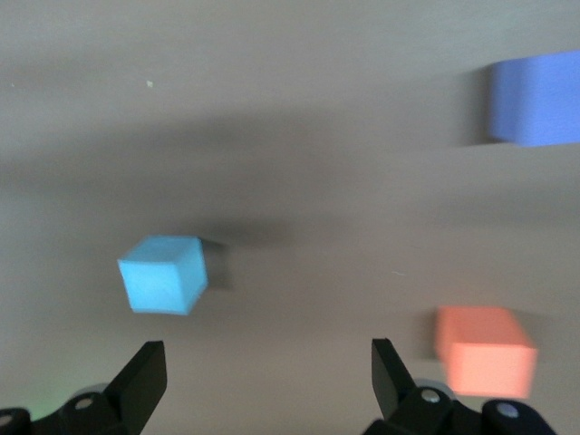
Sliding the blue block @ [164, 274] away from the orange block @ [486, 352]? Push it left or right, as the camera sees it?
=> left
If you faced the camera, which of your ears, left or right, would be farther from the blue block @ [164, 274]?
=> left
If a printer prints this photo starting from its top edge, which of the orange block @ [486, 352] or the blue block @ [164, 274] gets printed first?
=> the blue block
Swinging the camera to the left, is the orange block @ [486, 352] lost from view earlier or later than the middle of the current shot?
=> earlier
